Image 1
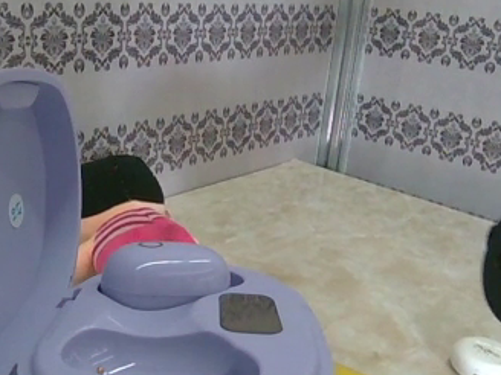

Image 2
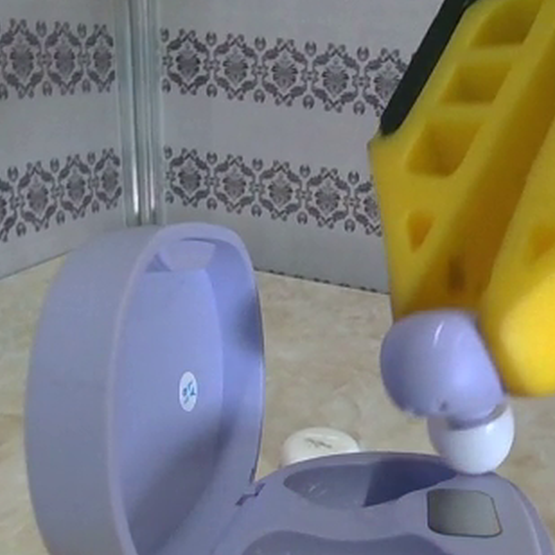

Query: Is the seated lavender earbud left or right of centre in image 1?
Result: left
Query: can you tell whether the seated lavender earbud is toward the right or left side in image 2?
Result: right
